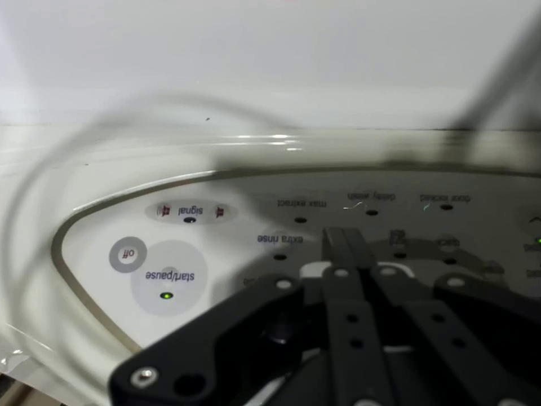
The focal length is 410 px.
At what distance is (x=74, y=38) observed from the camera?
0.688 ft

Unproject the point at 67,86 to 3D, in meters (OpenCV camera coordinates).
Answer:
(-0.111, -0.064, 0.226)

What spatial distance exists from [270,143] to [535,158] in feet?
0.459

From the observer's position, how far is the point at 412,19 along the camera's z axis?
0.639 ft

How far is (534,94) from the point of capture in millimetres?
214

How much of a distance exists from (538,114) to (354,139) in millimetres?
97

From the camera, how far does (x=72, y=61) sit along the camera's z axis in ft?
0.711

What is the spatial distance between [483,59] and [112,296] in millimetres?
211

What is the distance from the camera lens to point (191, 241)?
0.203 meters

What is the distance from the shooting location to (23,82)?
22.5 centimetres

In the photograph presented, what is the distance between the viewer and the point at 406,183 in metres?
0.214

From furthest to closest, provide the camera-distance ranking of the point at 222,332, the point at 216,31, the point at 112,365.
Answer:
1. the point at 216,31
2. the point at 112,365
3. the point at 222,332

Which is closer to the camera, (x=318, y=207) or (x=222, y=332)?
(x=222, y=332)

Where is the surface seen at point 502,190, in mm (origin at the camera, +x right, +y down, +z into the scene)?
(118, -6, 210)

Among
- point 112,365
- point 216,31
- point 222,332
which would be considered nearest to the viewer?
point 222,332

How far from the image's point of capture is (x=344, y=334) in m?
0.092

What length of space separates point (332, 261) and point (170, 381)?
0.073 meters

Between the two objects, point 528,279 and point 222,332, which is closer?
point 222,332

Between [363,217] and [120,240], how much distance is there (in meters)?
0.121

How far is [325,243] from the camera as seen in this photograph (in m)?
0.160

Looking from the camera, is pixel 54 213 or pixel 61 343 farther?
pixel 54 213

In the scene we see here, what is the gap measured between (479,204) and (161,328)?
0.164 meters

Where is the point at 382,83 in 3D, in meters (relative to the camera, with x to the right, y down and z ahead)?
(0.058, -0.062, 0.214)
